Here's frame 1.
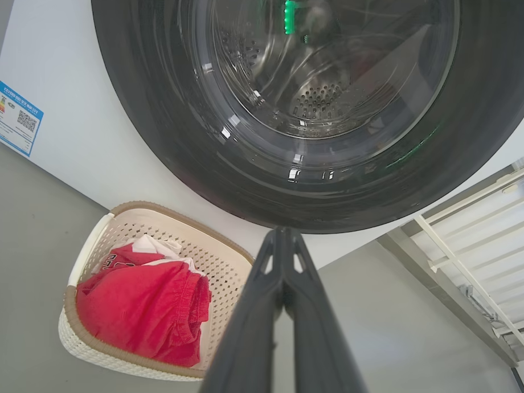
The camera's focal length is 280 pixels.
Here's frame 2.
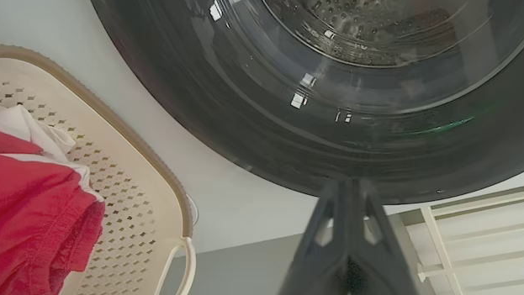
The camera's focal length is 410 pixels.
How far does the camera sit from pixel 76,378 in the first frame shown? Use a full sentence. Seen from the camera, pixel 76,378 in the first frame shown lies at a depth of 35.9cm.
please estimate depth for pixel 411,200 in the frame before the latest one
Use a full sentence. The distance between the lens and pixel 411,200 in the frame before the latest one is 36.5cm.
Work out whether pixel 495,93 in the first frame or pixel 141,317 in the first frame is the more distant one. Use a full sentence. Between pixel 495,93 in the first frame and pixel 141,317 in the first frame, the object deeper in the scene is pixel 141,317 in the first frame.
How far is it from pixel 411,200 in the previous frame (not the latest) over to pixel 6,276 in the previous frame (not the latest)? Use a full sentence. The actual distance between pixel 411,200 in the previous frame (not the latest) and pixel 6,276 in the previous frame (not the latest) is close to 52.8cm.
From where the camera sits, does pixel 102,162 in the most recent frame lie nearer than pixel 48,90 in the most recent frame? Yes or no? no
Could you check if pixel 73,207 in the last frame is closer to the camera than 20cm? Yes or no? no
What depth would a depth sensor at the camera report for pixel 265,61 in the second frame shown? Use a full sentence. The distance between the camera and pixel 265,61 in the second frame shown comes out to 42.3cm.
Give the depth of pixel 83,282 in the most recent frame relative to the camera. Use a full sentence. Pixel 83,282 in the most recent frame is at a depth of 51.2cm.
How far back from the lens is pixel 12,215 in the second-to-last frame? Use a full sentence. As far as I can tell, pixel 12,215 in the second-to-last frame is 39.2cm from the camera.
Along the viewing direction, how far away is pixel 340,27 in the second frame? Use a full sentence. Relative to the camera, pixel 340,27 in the second frame sits at a depth of 40.2cm.
